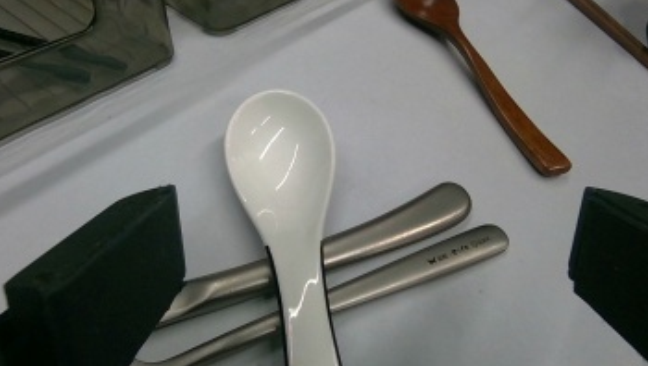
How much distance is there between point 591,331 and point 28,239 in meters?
0.199

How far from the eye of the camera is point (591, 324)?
0.141 meters

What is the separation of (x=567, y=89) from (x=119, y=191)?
0.242 m

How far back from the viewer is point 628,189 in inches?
7.27

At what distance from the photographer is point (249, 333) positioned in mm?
125

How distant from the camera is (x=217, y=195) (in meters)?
0.160

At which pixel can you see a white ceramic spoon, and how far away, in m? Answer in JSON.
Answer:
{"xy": [282, 165], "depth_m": 0.156}

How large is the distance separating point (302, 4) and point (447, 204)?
6.62 inches

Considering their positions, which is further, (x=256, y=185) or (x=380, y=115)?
(x=380, y=115)

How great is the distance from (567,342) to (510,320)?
2.0 cm

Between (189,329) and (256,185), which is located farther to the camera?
(256,185)

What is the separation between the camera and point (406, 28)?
0.827 ft

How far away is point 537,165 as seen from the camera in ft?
0.594

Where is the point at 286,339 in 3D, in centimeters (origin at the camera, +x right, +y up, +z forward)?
(-1.1, -4.4, 11.4)

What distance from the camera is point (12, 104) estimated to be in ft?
0.523

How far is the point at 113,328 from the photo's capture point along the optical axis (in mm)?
64

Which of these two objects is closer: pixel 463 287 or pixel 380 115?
pixel 463 287

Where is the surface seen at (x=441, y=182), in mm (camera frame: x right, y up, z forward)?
(52, 0, 176)
